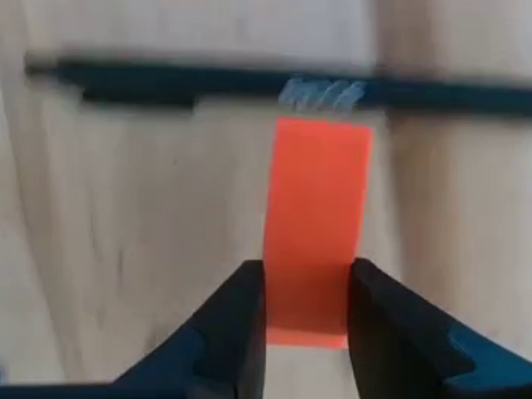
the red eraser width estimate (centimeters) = 1.8
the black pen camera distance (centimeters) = 12.5
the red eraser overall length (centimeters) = 4.4
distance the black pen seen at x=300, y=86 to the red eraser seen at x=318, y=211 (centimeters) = 4.2
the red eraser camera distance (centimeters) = 9.6
